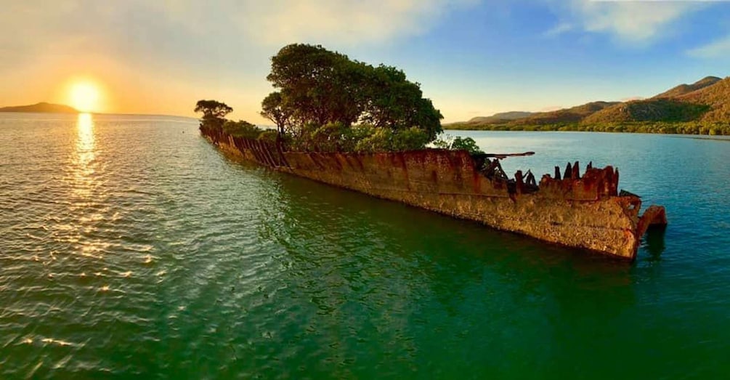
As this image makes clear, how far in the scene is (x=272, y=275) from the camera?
1275 centimetres

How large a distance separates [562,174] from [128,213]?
4032 cm

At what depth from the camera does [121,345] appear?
8.63 m

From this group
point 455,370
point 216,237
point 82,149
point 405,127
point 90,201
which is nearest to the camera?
point 455,370

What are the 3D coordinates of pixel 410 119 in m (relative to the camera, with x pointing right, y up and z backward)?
(4.65, 7.28, -37.78)

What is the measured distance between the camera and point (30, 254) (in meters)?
13.6

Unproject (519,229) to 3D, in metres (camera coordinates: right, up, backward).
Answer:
(7.14, -1.84, -16.89)

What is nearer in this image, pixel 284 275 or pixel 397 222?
pixel 284 275

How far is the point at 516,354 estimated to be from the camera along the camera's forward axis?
870cm

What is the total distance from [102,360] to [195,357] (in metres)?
1.95

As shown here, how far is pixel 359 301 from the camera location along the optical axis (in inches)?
436

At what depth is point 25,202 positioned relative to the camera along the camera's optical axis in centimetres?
2070

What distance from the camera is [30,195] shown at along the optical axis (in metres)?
22.4

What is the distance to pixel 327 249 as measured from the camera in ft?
50.5

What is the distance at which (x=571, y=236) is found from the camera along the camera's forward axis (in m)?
15.2

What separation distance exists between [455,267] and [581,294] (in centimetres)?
409

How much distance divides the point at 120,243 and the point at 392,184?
14.5 meters

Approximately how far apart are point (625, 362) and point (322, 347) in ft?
22.9

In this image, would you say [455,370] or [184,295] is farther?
[184,295]

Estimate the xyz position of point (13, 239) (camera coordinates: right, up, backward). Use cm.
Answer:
(-1435, -202, -1493)

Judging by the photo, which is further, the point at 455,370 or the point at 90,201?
the point at 90,201

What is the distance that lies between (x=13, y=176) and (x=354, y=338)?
33.0 metres

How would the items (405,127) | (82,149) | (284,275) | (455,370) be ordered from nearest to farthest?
(455,370), (284,275), (405,127), (82,149)
